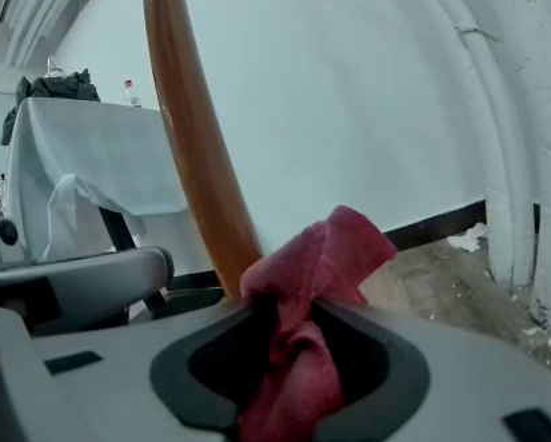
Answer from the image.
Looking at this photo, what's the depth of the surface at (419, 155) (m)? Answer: Around 0.458 metres.
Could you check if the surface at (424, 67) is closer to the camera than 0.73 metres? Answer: Yes
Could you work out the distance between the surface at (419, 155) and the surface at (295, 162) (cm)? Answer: Somewhere around 36.1 centimetres.
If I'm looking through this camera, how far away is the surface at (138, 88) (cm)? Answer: The camera is 65.2 centimetres from the surface at (138, 88).
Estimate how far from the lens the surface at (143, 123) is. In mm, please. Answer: Somewhere near 456 millimetres.
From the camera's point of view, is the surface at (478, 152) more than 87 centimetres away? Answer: No
